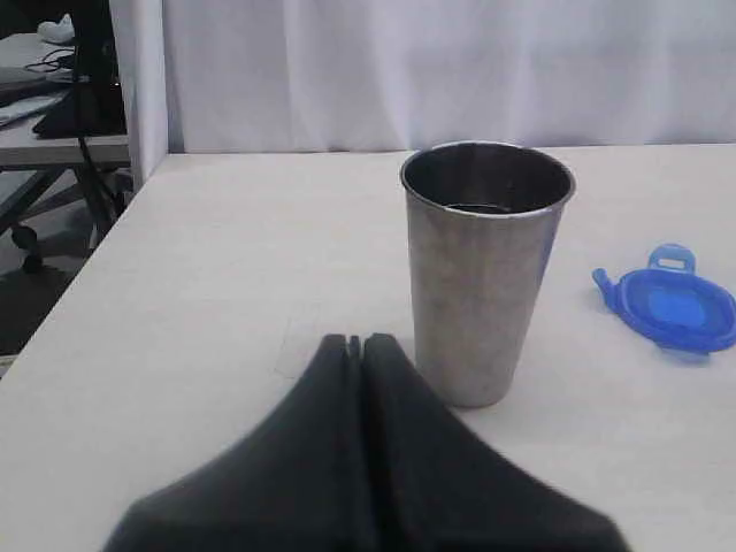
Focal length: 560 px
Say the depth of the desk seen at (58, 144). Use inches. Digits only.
30.1

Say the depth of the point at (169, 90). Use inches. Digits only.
25.6

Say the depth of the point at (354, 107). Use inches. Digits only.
25.8

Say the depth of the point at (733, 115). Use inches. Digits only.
26.3

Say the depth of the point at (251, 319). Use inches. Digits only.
16.8

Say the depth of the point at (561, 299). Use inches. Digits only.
17.2

